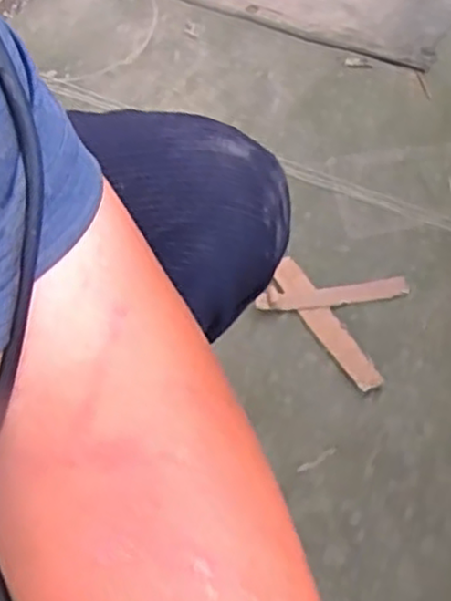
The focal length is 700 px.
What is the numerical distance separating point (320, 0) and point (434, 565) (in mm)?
909

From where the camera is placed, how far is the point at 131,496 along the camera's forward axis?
215 mm

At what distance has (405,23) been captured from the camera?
3.588 ft

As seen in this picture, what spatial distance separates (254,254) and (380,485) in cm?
39.8

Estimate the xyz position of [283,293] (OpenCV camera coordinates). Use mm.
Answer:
(71, -11, 860)

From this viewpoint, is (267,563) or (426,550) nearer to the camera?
(267,563)

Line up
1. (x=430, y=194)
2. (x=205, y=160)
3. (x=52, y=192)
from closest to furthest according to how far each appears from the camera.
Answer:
(x=52, y=192)
(x=205, y=160)
(x=430, y=194)

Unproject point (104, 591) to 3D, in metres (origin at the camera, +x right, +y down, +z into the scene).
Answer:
(-0.033, 0.079, 0.215)

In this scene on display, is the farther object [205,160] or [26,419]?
[205,160]

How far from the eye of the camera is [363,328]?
84.3cm

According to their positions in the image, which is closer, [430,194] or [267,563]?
[267,563]

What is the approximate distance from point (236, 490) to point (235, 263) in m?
0.21

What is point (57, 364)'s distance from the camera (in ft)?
0.71

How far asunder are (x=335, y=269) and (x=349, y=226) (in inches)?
2.95

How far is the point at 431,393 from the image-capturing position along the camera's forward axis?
0.79 meters

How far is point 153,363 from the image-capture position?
0.23 meters

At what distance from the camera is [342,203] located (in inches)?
37.01

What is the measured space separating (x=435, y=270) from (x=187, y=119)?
0.52 metres

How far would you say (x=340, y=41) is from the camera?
1.11m

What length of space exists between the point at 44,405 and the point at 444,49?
102.7 centimetres

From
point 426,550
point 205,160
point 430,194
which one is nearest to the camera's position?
point 205,160

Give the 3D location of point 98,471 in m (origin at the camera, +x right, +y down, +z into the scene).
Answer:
(-0.036, 0.048, 0.216)

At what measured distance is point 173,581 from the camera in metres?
0.21
